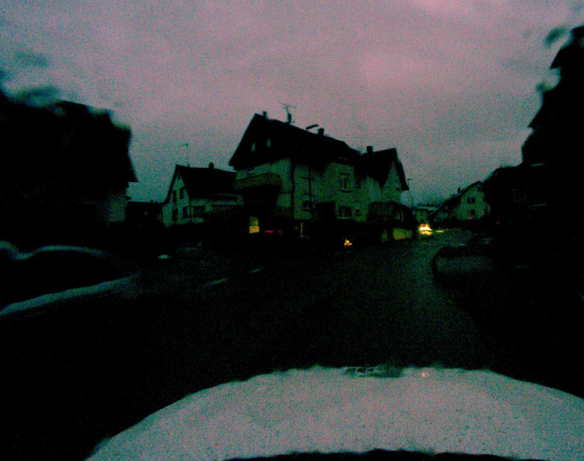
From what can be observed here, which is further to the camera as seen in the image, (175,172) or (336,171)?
(175,172)

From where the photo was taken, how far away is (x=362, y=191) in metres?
38.3

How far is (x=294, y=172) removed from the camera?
32033 mm

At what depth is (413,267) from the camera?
13.2 meters

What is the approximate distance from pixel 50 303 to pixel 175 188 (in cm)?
5206

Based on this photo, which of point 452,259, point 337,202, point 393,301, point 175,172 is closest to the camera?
point 393,301

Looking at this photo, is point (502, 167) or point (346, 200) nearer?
point (346, 200)

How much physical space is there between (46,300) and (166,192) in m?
53.9

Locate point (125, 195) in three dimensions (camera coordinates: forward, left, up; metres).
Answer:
(22.73, 8.79, 1.88)

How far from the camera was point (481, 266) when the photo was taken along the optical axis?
1107 cm

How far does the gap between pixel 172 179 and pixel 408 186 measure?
33758 mm

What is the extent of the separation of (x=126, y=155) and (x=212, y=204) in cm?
2904

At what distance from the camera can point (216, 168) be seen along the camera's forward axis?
187 feet

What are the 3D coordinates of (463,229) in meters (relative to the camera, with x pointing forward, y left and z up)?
(65.81, -33.13, 0.16)

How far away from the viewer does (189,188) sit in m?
51.3

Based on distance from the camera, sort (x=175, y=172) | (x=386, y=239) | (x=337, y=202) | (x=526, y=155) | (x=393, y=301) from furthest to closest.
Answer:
1. (x=175, y=172)
2. (x=386, y=239)
3. (x=337, y=202)
4. (x=526, y=155)
5. (x=393, y=301)

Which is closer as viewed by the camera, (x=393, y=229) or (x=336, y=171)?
(x=336, y=171)

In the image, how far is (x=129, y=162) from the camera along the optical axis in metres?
23.5

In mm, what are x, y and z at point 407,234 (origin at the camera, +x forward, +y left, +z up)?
(46720, -15408, -595)

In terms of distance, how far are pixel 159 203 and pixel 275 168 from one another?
37.6m

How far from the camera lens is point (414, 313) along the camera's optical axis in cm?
634

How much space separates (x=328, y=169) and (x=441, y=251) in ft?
56.1

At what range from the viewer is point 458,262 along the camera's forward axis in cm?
1300
